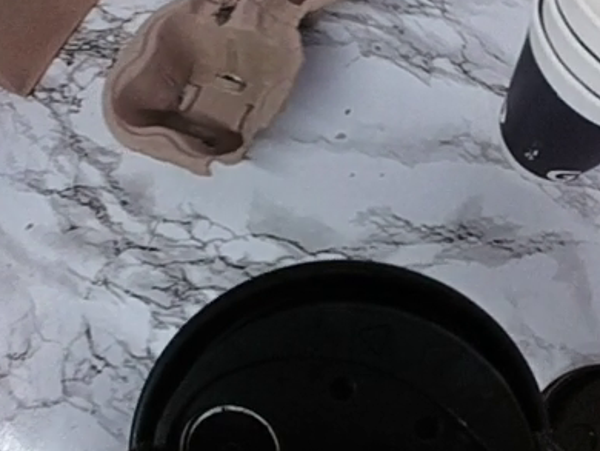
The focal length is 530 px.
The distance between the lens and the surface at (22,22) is 30.1cm.
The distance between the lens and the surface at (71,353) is 28.0cm.
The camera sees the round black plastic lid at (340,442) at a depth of 8.6cm.
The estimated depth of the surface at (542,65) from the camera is 20.8cm.
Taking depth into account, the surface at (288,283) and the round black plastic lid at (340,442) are 3.3cm apart.
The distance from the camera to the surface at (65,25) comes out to 33.6cm.
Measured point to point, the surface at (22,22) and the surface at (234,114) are 16.0cm apart.
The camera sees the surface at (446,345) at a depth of 9.1cm.
